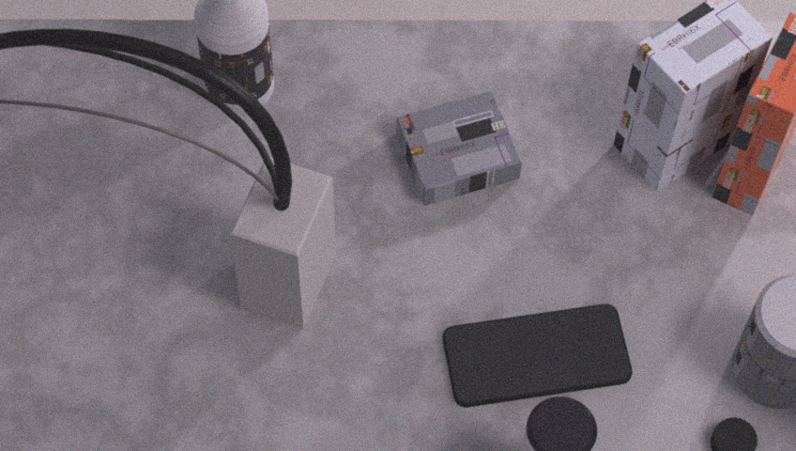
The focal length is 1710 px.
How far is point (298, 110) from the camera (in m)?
1.55
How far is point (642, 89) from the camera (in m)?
1.44
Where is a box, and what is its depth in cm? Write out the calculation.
Position in the image: (458, 147)
Edge pixels: (407, 162), (509, 133)
Size in the image = sqrt((509 - 407)^2 + (162 - 133)^2) = 106 px
Real size ≈ 9.4 cm
Depth = focal length * real size / size in the image = 1710 * 9.4 / 106 = 151.6 cm
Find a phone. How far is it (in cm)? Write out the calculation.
Position in the image: (536, 355)
Edge pixels: (448, 368), (624, 342)
Size in the image = sqrt((624 - 448)^2 + (368 - 342)^2) = 178 px
Real size ≈ 15.1 cm
Depth = focal length * real size / size in the image = 1710 * 15.1 / 178 = 145.1 cm
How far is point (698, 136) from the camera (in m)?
1.48
